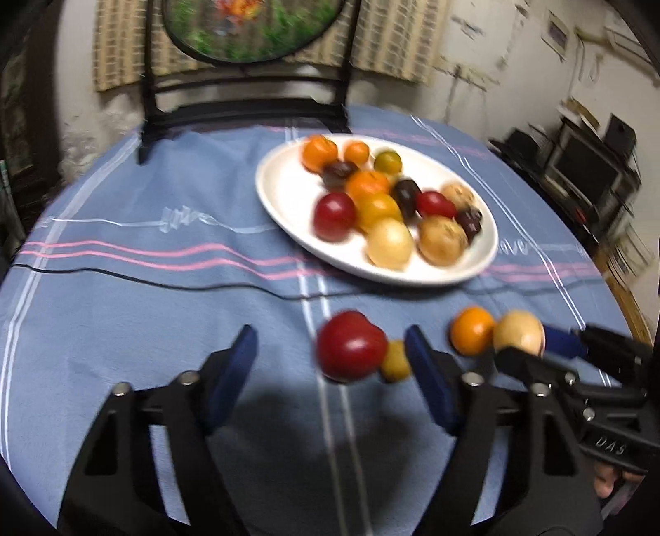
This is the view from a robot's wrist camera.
Is point column 329, row 134 nearer than 56 cm to the camera or not?
1) Yes
2) No
Answer:
1)
Which has the larger depth value, point column 352, row 204 or point column 292, row 362?
1) point column 352, row 204
2) point column 292, row 362
Answer:
1)
camera distance: point column 297, row 52 less than point column 456, row 323?
1) Yes
2) No
Answer:
2)
